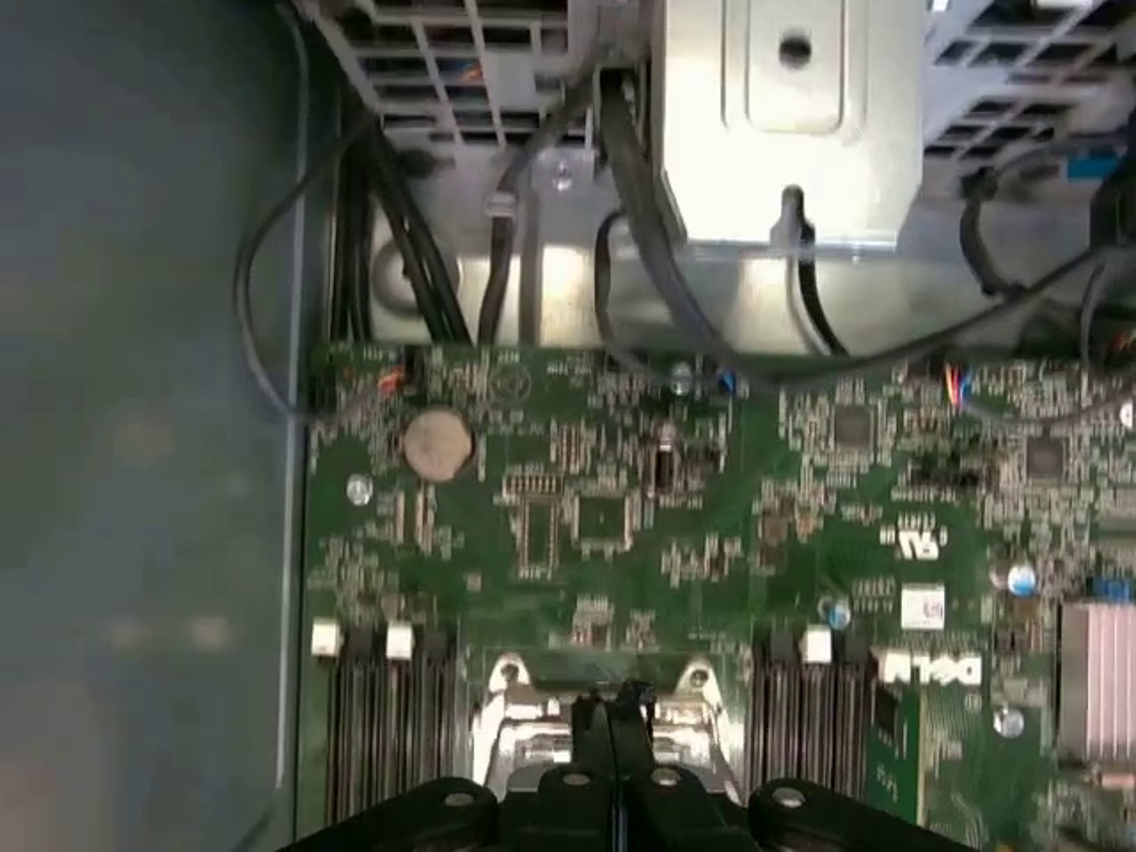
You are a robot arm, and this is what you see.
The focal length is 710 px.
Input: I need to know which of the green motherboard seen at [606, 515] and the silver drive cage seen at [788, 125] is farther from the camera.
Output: the green motherboard
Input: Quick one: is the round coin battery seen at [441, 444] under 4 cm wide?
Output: yes
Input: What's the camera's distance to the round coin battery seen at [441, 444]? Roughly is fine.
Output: 0.21 m
